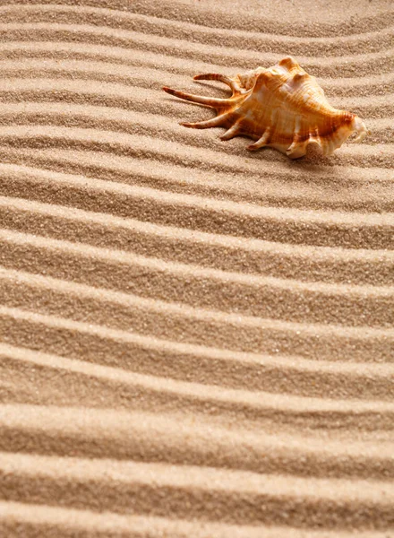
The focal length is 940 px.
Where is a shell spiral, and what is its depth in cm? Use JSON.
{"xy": [278, 110], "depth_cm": 57.2}
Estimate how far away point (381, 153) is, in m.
0.585
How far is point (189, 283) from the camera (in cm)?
51.5
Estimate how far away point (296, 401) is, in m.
0.480
